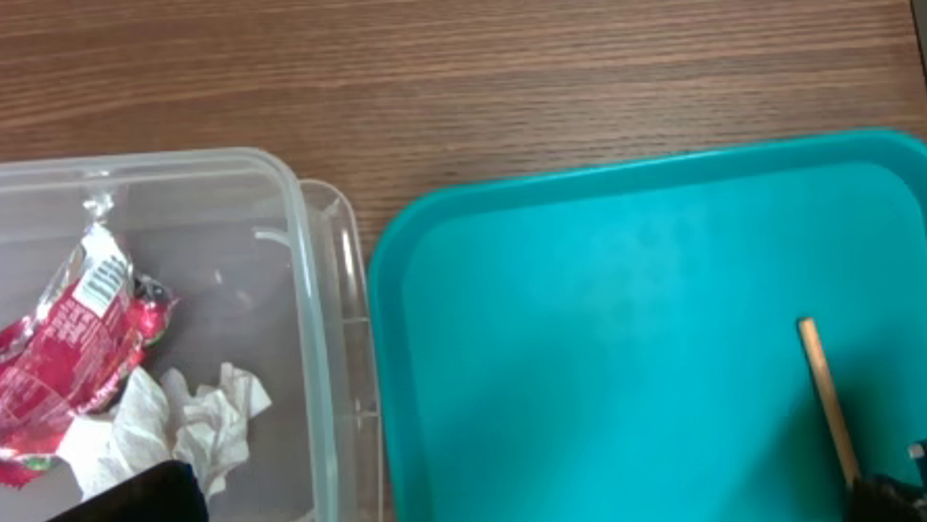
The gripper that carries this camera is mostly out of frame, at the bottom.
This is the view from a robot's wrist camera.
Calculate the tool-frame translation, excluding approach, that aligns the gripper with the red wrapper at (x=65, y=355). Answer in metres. Left 0.205 metres and down 0.097 metres.
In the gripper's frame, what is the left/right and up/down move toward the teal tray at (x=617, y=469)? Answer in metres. Right 0.047 metres and down 0.171 metres.
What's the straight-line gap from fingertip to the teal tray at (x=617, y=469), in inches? Roughly 10.1 inches.
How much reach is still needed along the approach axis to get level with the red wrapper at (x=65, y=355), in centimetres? Roughly 17.7 centimetres.
